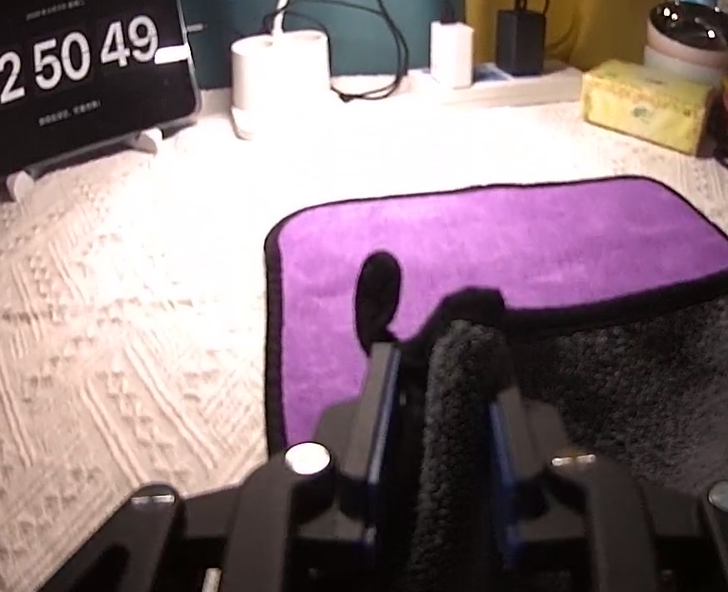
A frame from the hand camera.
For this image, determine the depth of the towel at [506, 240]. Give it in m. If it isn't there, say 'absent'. 0.301 m
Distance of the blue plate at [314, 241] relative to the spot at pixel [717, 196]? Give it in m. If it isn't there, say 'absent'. absent
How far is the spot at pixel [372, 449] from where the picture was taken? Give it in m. 0.086 m
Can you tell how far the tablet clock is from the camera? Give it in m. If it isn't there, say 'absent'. 0.378 m
